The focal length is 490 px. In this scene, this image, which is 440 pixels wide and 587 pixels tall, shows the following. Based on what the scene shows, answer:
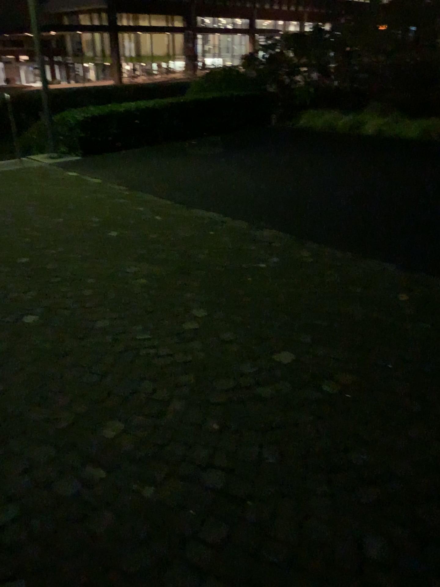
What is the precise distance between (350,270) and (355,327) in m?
0.83

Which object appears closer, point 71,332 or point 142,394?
point 142,394

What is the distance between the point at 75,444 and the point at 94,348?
713 millimetres

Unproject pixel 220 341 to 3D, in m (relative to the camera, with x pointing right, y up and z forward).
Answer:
(0.01, -0.29, 2.62)

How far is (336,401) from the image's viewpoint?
2.15 m

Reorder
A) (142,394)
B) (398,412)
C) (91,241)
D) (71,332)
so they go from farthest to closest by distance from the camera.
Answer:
1. (91,241)
2. (71,332)
3. (142,394)
4. (398,412)

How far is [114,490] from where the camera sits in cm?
174

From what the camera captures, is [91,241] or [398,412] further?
[91,241]

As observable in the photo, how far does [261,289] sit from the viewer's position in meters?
3.21

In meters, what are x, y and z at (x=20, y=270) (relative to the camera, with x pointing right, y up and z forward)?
(-1.46, 0.12, 3.60)

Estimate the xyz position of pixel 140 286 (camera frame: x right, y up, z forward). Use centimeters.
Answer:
(-53, 0, 327)

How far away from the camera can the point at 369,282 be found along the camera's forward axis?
10.8 ft

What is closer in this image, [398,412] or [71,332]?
[398,412]

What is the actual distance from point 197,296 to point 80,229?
6.01 feet

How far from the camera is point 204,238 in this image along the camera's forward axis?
4.14 metres

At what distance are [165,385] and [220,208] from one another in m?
2.93

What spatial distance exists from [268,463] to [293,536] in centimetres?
32

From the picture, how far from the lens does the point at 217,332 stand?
2705mm

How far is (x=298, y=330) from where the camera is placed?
107 inches

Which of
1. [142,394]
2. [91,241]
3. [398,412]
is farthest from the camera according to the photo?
[91,241]

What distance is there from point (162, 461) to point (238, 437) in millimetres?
312

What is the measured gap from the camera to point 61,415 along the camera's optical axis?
2107 mm

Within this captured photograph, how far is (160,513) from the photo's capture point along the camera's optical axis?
5.42 ft
